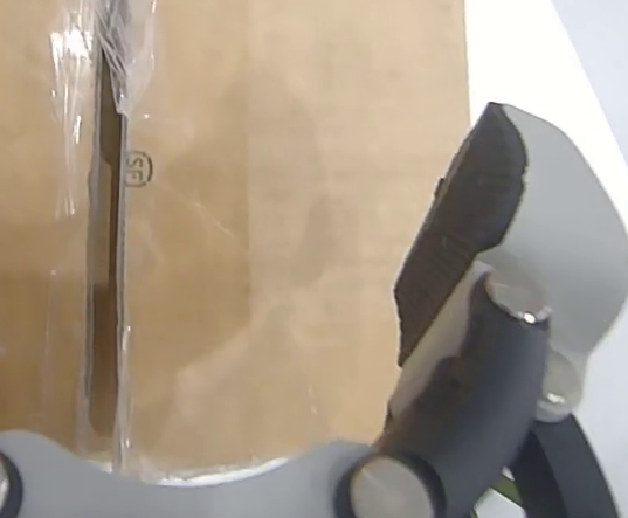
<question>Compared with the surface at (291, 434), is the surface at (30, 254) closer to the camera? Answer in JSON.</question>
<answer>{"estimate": true}</answer>
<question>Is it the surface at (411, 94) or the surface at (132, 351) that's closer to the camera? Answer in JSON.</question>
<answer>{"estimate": "surface at (132, 351)"}</answer>
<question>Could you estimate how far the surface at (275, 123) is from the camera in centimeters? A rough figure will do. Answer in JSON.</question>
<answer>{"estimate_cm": 17}</answer>
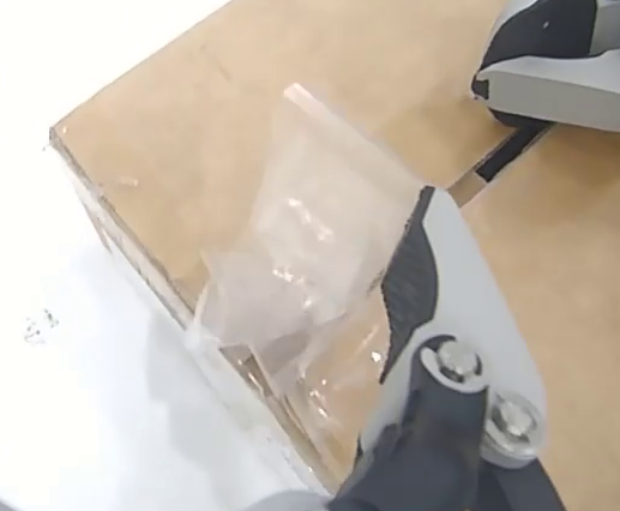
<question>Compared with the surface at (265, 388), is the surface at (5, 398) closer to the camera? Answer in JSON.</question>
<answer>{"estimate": false}</answer>
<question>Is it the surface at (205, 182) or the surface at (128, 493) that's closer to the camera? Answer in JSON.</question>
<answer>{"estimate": "surface at (205, 182)"}</answer>
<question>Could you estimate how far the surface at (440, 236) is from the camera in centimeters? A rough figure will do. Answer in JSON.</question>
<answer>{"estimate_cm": 11}</answer>
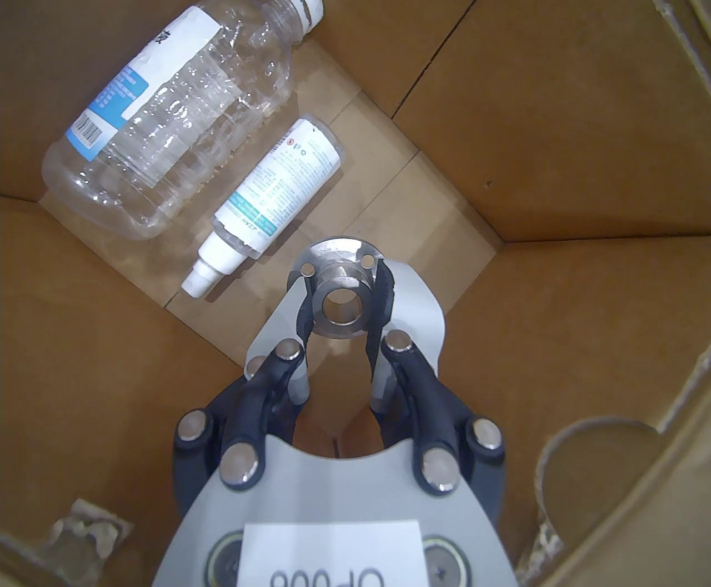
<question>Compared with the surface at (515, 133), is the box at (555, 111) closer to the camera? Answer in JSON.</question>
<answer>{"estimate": true}</answer>
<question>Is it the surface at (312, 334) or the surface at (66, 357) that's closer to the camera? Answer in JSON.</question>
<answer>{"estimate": "surface at (66, 357)"}</answer>
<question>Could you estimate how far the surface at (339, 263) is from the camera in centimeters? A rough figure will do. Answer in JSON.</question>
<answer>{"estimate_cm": 12}</answer>
